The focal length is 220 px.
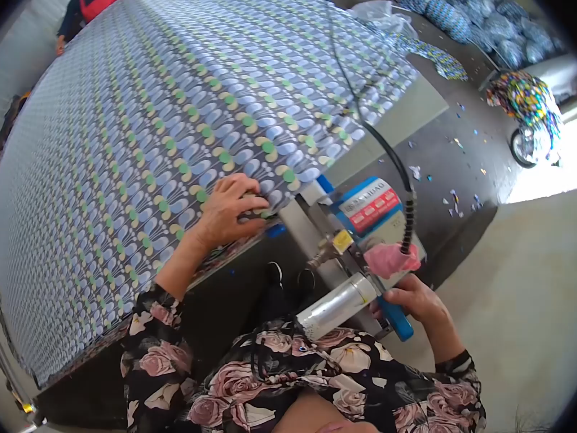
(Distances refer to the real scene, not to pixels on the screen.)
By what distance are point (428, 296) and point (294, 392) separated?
0.813ft

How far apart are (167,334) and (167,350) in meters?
0.043

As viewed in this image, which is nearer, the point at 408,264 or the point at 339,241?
the point at 408,264

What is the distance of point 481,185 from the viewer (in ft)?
3.987

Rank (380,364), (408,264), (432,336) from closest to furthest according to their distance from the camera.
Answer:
(408,264) < (380,364) < (432,336)

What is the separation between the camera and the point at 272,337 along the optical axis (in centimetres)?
25.9

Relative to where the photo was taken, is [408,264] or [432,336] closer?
[408,264]

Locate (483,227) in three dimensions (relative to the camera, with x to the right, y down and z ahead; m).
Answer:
(1.411, 0.055, 1.125)

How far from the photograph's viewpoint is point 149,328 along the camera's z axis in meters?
0.254

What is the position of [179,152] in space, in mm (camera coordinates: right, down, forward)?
(-220, -133, 400)

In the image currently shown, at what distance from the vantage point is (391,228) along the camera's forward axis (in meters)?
0.271

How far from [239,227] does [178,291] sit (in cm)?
14.4

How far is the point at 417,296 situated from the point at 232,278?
3.728 feet

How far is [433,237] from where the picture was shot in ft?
3.920

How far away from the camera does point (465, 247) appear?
110.8 centimetres

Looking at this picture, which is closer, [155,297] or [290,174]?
[155,297]

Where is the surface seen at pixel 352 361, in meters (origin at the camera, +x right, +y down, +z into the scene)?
(0.083, 0.179, 0.225)

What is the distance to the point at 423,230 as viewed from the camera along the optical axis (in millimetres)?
1196

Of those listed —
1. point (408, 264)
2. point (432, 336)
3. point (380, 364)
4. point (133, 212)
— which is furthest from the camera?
point (133, 212)

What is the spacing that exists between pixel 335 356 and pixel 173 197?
390mm

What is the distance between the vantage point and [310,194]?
1.263 feet

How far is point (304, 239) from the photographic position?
0.386 m

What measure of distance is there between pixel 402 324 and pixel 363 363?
0.349 ft
